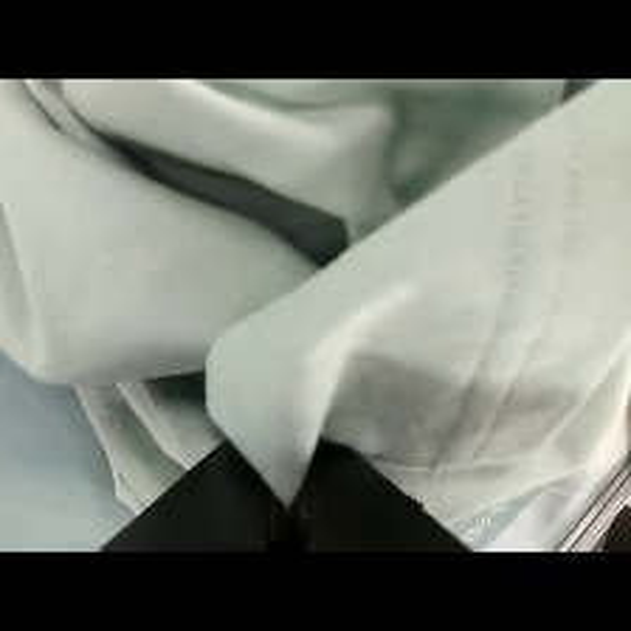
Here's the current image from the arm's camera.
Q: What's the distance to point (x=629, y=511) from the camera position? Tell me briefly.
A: The range from the camera to point (x=629, y=511) is 55.1 cm.
